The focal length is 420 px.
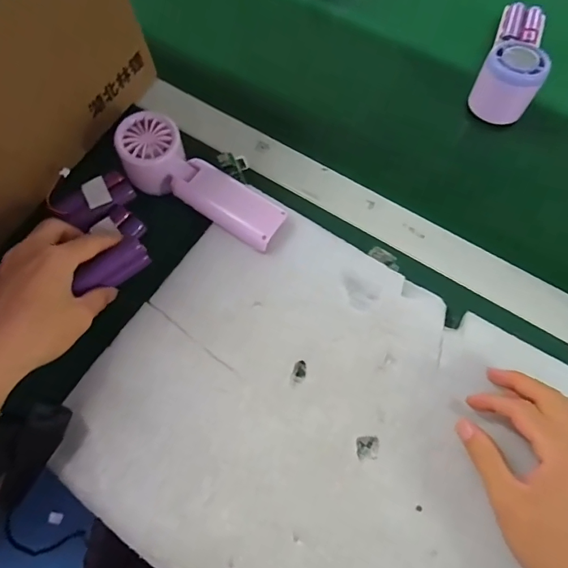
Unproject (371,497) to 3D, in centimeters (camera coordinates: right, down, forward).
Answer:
(6.3, 15.3, 30.1)

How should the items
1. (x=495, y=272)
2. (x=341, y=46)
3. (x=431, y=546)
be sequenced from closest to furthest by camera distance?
(x=431, y=546)
(x=495, y=272)
(x=341, y=46)

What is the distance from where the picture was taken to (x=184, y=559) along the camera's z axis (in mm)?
285

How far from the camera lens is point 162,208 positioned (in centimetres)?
41.6

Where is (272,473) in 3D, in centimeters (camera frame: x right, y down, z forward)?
(-0.8, 13.8, 30.7)

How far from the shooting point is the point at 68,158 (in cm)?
40.0

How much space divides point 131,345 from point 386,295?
21.3 centimetres

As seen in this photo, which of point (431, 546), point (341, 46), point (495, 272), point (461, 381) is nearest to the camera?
point (431, 546)

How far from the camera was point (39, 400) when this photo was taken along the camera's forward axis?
299 millimetres

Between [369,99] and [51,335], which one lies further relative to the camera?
[369,99]

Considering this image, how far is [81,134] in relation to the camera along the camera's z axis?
40.1cm

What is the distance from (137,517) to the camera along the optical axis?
297mm

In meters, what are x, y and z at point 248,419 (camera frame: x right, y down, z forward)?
(-0.027, 0.103, 0.321)

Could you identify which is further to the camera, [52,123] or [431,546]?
[52,123]

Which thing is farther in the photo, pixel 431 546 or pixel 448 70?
pixel 448 70

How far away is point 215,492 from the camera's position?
0.991ft

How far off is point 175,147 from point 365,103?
0.354 metres

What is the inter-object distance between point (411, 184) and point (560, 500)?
48.3cm

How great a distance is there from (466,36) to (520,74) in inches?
8.83

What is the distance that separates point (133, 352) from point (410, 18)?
550 mm

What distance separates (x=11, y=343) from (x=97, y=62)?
0.829ft

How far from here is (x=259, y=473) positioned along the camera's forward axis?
0.307 m

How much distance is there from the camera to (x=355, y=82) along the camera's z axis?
1.969 feet
